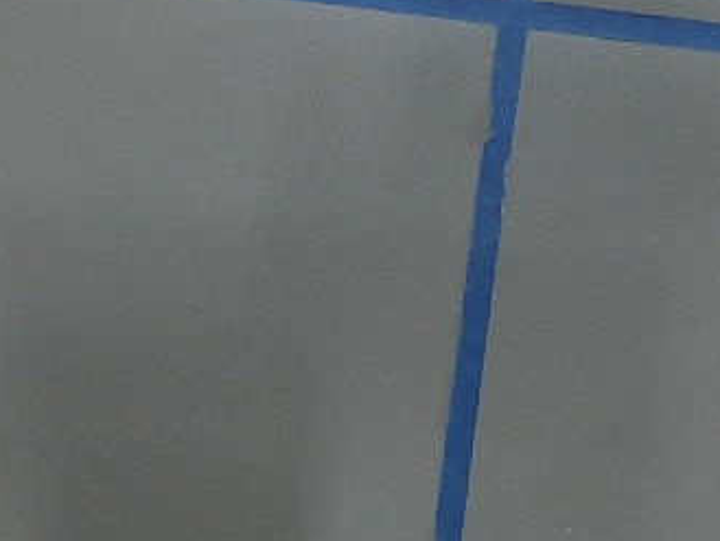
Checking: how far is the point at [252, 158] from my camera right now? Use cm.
35.4
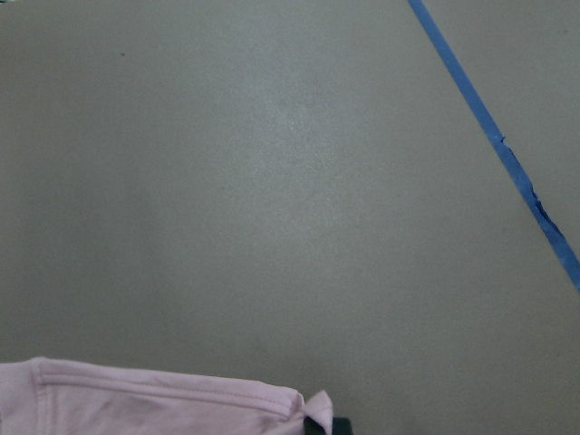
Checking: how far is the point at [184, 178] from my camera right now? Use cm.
25.8
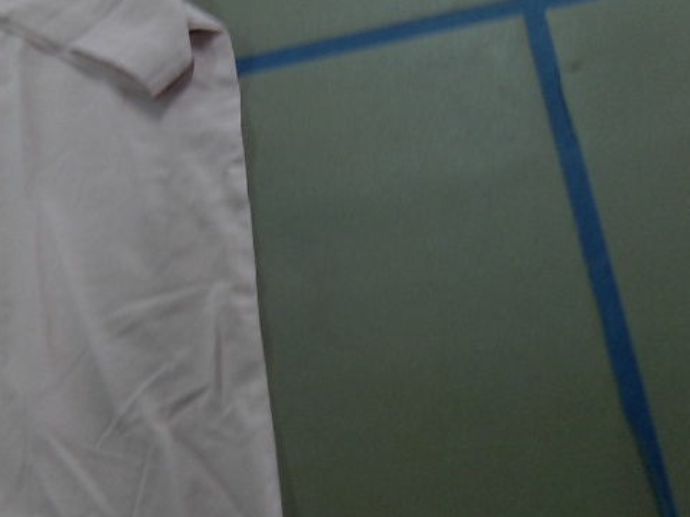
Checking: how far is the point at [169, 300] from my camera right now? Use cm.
30.1
